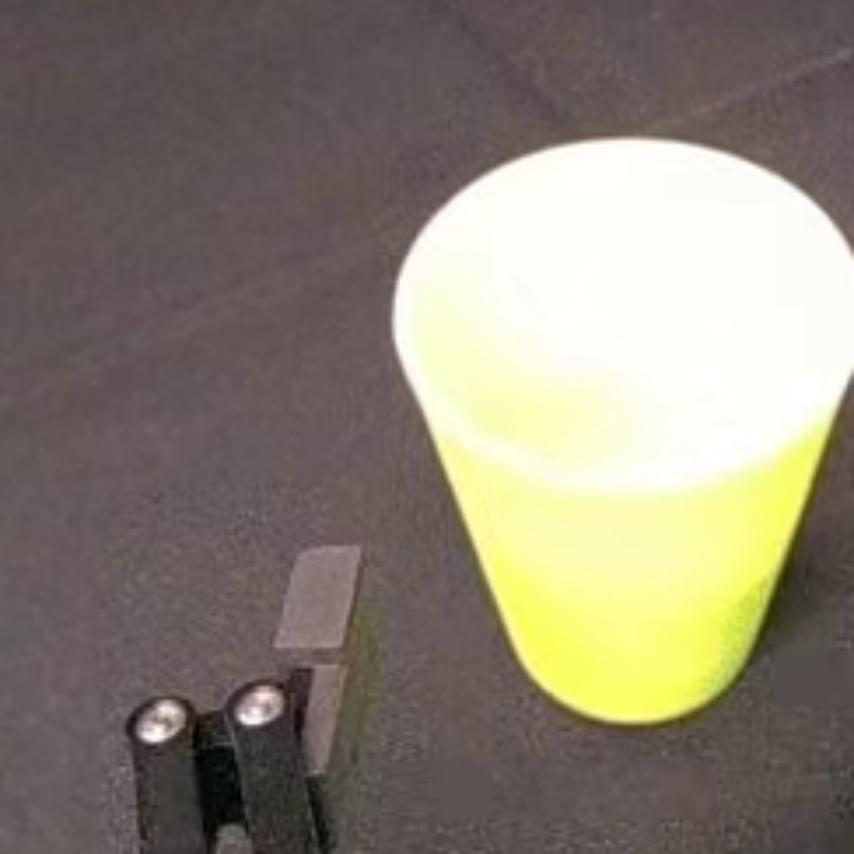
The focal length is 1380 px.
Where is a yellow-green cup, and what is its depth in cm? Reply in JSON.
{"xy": [631, 316], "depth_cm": 22.1}
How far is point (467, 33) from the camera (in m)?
0.368
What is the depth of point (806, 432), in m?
0.172
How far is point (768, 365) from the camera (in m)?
0.203
